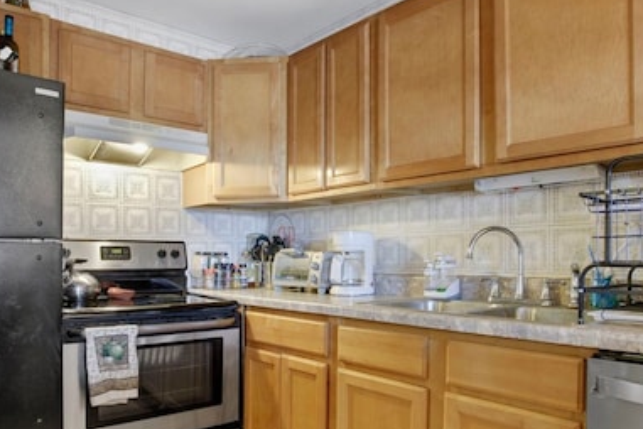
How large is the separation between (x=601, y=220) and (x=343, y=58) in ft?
4.31

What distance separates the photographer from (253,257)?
3.05m

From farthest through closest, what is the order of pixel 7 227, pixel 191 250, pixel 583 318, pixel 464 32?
pixel 191 250 → pixel 464 32 → pixel 7 227 → pixel 583 318

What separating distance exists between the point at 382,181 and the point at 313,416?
1.03 meters

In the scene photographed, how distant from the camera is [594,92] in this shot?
158 cm

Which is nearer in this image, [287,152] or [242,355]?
[242,355]

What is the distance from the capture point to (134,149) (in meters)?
2.49

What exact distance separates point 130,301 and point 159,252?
444 millimetres

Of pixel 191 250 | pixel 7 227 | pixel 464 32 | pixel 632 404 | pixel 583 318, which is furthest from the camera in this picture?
pixel 191 250

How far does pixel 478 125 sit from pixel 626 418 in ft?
3.58

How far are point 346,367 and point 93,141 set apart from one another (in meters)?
1.51

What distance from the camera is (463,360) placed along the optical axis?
1467 mm

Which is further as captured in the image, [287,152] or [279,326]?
[287,152]

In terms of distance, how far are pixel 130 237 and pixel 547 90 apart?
2083 millimetres

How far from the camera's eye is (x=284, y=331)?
6.81ft

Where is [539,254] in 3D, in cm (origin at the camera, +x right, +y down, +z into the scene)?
(86, 16, 199)

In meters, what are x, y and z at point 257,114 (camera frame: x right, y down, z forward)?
(-0.34, -0.52, 2.73)

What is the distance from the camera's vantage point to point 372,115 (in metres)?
2.28

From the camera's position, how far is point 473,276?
86.0 inches

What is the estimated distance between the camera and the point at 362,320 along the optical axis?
70.4 inches

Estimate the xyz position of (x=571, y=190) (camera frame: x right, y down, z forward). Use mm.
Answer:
(947, -86, 1933)
